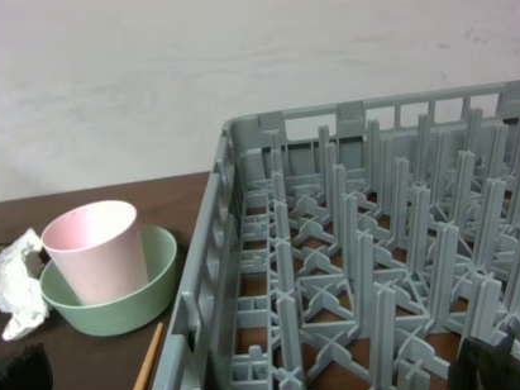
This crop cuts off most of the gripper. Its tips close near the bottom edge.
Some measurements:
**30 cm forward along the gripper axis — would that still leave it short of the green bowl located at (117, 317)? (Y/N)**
N.

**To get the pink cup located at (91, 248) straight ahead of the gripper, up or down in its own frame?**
Down.

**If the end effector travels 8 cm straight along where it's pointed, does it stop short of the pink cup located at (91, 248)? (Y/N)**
Y.

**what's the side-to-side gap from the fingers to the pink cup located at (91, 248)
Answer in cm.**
Left 11.2 cm.

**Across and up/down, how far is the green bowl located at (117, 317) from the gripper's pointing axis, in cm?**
Left 10.0 cm; down 12.5 cm.

